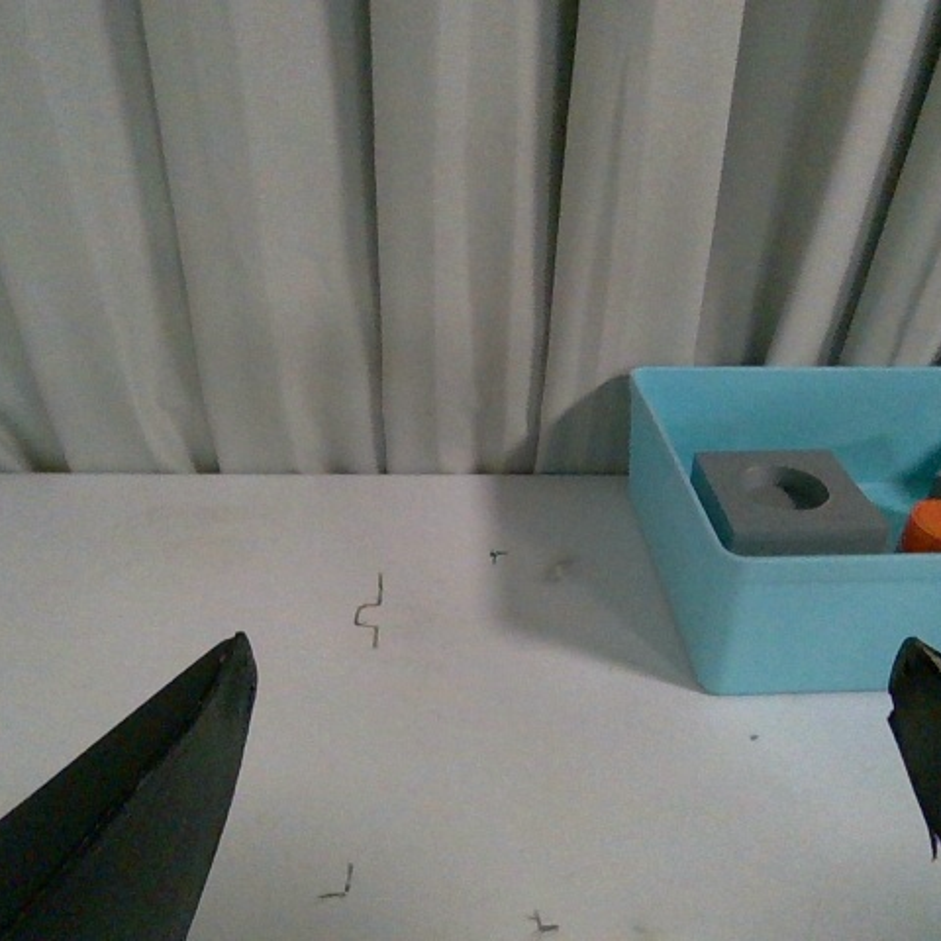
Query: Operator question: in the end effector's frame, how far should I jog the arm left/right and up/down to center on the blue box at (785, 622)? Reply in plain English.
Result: Shift 5.8 inches to the right and 7.8 inches down.
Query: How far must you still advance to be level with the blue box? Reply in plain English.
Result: 9.3 inches in the pointing direction.
